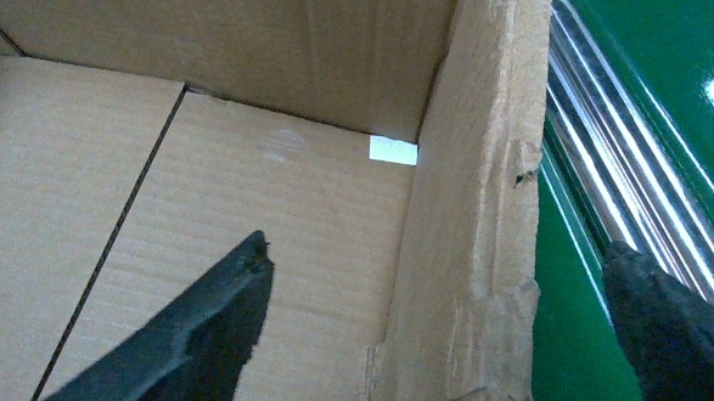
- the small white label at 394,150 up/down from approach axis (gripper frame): Down 3.4 inches.
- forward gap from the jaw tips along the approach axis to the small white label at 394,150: 7.1 inches.
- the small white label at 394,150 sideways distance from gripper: Left 0.4 inches.
